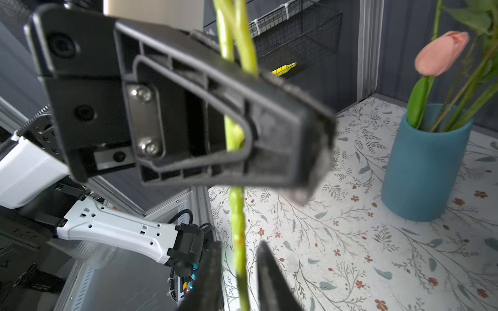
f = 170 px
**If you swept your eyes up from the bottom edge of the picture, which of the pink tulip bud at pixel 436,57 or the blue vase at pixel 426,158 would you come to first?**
The blue vase.

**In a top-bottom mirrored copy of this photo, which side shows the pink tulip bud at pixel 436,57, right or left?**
Right.

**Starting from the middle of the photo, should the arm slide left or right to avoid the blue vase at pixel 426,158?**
Left.

